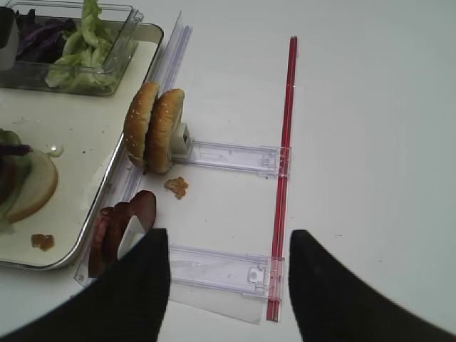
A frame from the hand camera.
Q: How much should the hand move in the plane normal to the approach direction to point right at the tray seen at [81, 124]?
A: left 17.6 centimetres / down 4.0 centimetres
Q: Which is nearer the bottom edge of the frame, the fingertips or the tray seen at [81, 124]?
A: the fingertips
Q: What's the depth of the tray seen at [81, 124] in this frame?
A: 41.9 centimetres
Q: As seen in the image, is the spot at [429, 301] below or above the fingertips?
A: below
